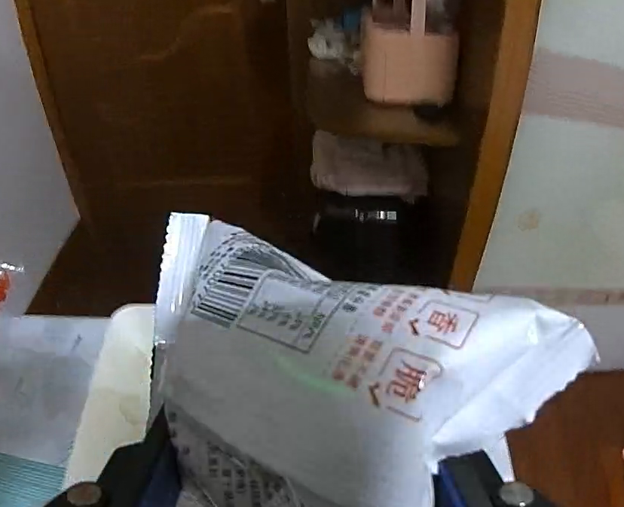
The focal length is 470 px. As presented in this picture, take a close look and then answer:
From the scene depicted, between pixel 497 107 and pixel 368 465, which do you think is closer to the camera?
pixel 368 465

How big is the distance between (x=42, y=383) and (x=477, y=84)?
771 millimetres

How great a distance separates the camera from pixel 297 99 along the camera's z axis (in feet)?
4.39

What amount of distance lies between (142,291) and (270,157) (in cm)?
61.4

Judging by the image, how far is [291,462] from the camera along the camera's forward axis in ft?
0.25

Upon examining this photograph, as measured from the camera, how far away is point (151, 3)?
1.14 metres

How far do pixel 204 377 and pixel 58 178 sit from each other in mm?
1678

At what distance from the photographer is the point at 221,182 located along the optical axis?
5.134 ft

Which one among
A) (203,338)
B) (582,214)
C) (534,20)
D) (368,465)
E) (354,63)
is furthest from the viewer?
(354,63)

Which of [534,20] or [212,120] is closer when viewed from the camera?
[534,20]

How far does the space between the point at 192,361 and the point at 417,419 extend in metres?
0.05

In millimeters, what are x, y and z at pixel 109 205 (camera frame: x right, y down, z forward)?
(-772, -193, 1641)

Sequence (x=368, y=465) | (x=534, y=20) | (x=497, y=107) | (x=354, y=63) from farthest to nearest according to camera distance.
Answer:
(x=354, y=63) > (x=497, y=107) > (x=534, y=20) > (x=368, y=465)

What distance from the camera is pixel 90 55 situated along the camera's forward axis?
1242 mm

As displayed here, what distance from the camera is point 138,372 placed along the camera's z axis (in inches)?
17.52

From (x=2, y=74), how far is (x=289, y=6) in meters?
0.88

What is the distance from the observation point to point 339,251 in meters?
1.21

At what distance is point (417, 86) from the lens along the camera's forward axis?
0.82m

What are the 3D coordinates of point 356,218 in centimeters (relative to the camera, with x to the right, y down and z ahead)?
(10.9, -8.5, 112.0)

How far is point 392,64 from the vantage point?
79.5cm

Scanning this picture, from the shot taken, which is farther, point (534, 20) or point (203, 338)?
point (534, 20)

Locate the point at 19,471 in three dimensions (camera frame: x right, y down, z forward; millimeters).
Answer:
(-304, 223, 368)

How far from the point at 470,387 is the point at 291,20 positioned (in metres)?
1.28
